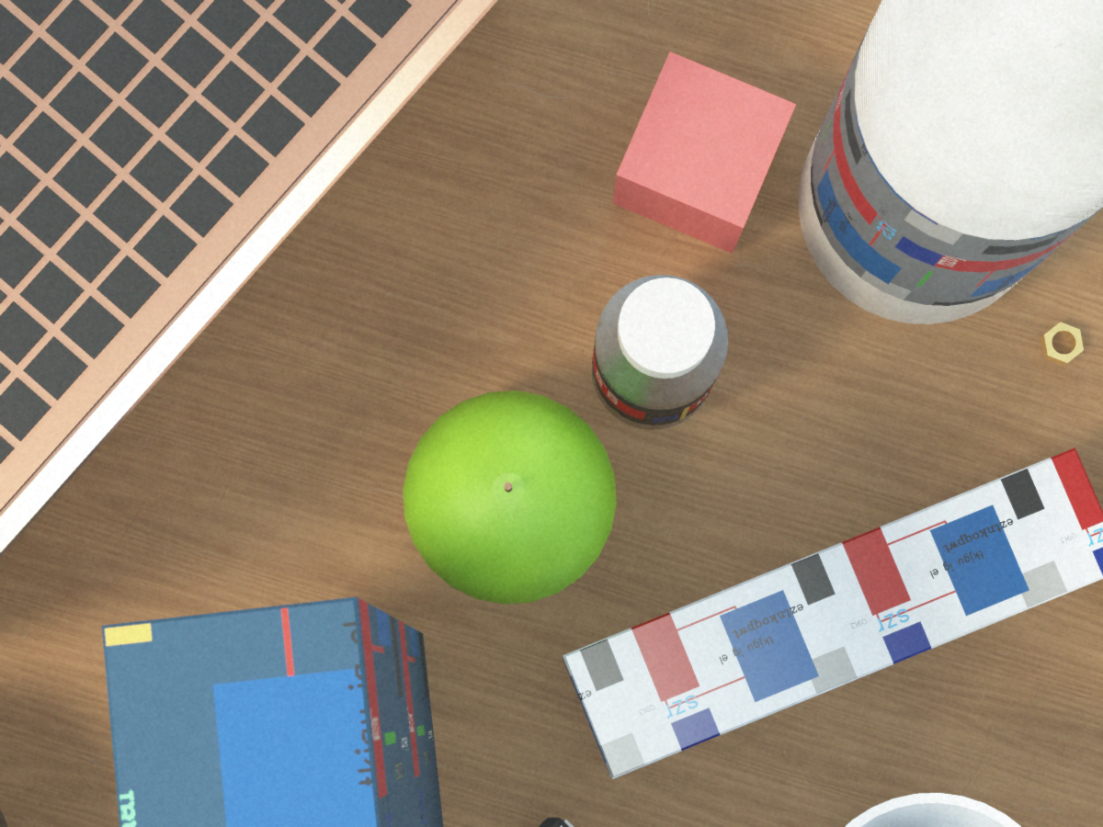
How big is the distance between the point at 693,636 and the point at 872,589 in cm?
6.2

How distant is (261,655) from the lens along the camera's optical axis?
53.1 centimetres

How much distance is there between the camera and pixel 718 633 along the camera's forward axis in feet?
2.59

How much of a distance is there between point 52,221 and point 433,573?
182 millimetres

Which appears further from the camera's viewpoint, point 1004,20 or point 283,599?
point 283,599

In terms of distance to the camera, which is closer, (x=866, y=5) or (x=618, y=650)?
(x=618, y=650)

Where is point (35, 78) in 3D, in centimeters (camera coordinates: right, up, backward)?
(-18.2, 11.8, -83.7)

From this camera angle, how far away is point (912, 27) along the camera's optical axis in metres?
0.61

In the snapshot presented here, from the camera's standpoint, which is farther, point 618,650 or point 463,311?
point 463,311

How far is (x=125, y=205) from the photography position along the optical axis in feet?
2.73

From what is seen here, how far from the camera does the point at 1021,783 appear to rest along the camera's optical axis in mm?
822

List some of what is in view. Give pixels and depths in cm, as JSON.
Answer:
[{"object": "box", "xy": [840, 614], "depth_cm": 79.0}, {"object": "cube", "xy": [701, 152], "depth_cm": 80.1}]

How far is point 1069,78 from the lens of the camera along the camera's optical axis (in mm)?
579

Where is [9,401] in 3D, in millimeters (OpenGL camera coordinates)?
(-188, 4, -823)

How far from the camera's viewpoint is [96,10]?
84.1 centimetres

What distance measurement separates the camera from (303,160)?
835 millimetres

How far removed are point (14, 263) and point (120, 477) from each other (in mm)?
84

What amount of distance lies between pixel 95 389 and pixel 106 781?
136mm
